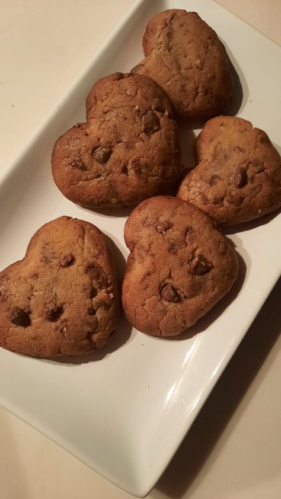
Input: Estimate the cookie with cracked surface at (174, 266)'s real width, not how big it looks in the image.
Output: ~72 mm
